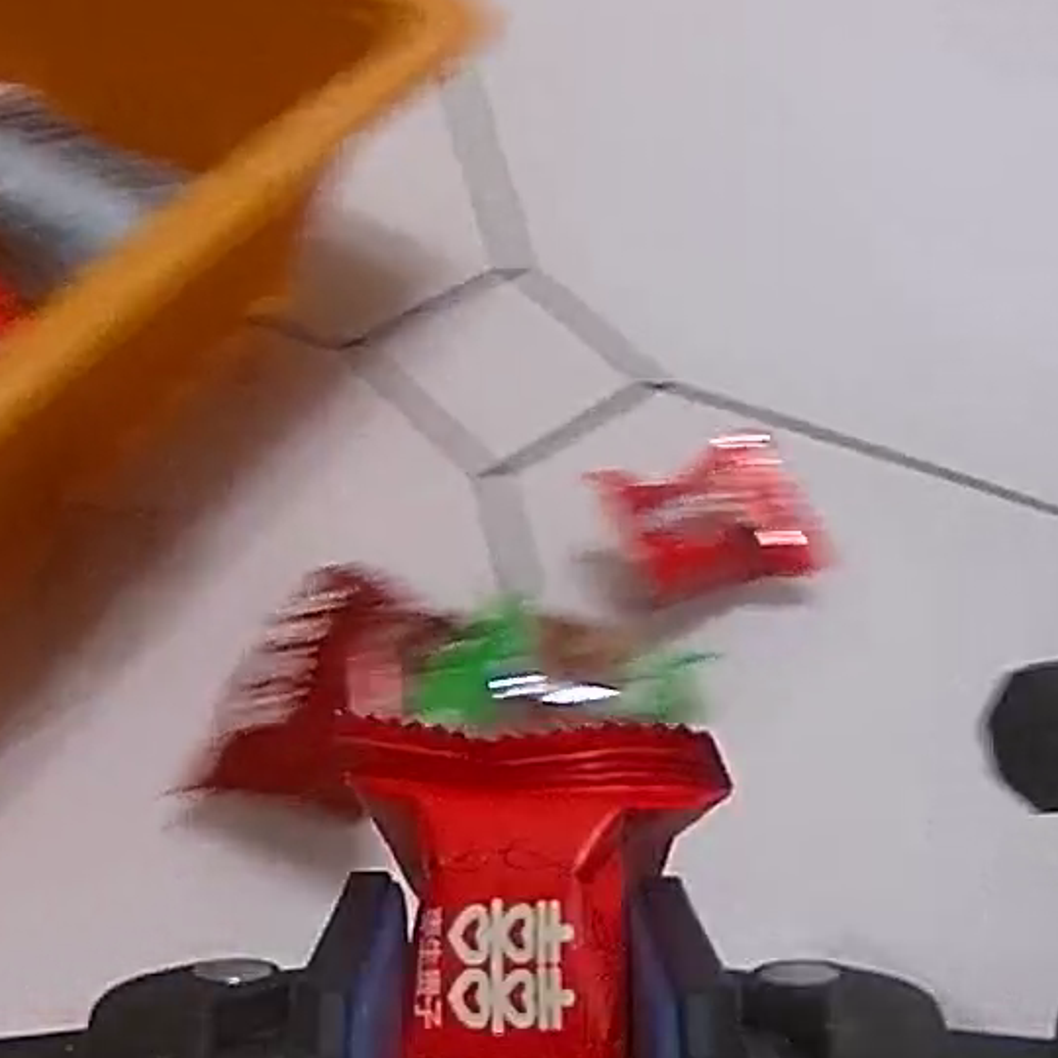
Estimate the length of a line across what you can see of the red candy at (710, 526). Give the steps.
Real size ≈ 2.4 cm
Opposite edges: (693, 463), (728, 588)
Size in the image = √((728 - 693)² + (588 - 463)²) = 130 px
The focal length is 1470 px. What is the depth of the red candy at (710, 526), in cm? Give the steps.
Depth = focal length · real size / size in the image = 1470 · 2.4 / 130 = 27.1 cm
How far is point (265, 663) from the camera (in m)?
0.25
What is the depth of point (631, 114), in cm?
37.0
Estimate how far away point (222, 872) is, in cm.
22.9
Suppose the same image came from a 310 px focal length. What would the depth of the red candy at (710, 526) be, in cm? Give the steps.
Depth = focal length · real size / size in the image = 310 · 2.4 / 130 = 5.7 cm
